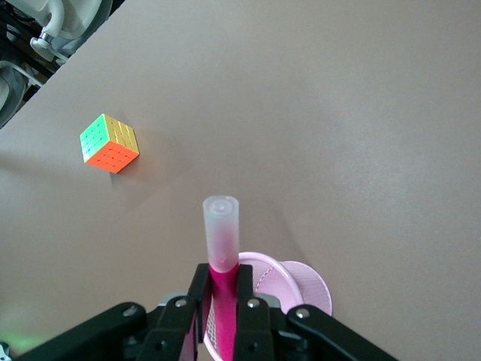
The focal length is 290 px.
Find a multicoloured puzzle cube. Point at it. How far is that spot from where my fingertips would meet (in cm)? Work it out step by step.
Where the fingertips would meet: at (224, 293), depth ≈ 16.4 cm
Multicoloured puzzle cube: at (110, 142), depth ≈ 42.7 cm
Ahead = object depth - fingertip depth = 42.7 - 16.4 = 26.3 cm
Right of the fingertips ≈ -18.3 cm
Down from the fingertips ≈ -12.3 cm
Straight-line distance = sqrt(ahead^2 + right^2 + down^2) = sqrt(26.3^2 + (-18.3)^2 + (-12.3)^2) = 34.3 cm
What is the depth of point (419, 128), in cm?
27.9
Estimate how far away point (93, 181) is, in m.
0.513
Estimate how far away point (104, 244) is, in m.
0.457
